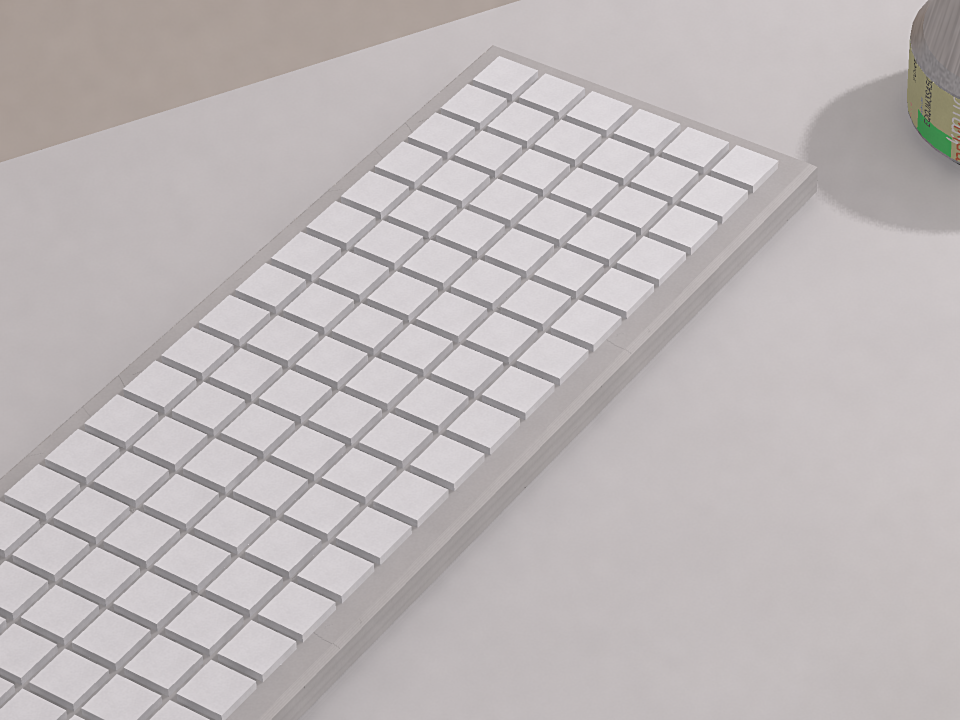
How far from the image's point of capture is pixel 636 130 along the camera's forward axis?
1254 mm

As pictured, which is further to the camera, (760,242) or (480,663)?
(760,242)

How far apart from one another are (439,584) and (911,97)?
0.884 feet

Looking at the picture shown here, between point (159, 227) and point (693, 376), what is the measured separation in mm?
192

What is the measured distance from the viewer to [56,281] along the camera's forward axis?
1230mm

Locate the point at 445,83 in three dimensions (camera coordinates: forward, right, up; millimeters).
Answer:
(1306, -12, 96)

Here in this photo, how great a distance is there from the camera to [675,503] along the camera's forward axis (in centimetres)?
113.9

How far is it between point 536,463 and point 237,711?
0.138 m

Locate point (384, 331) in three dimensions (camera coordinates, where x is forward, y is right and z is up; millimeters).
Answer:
(1178, -30, 9)

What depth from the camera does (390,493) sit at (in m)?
1.121

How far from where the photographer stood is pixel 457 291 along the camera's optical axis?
119.4 cm

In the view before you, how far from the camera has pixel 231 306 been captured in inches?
46.86

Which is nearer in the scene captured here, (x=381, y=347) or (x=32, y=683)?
(x=32, y=683)

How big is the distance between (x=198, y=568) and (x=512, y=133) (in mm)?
227

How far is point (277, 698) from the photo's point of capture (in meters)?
1.062

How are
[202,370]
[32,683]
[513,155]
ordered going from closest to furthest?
[32,683]
[202,370]
[513,155]

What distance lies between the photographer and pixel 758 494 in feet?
3.742

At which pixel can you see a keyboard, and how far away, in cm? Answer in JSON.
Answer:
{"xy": [366, 397], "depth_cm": 115.6}
